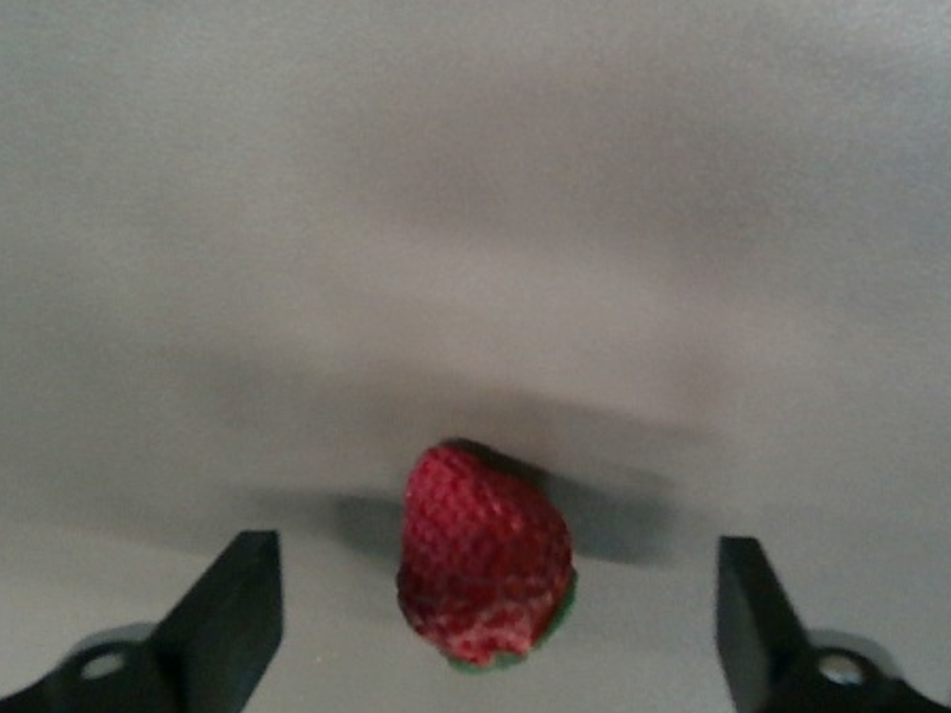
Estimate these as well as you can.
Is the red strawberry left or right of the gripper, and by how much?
0.2 centimeters to the left
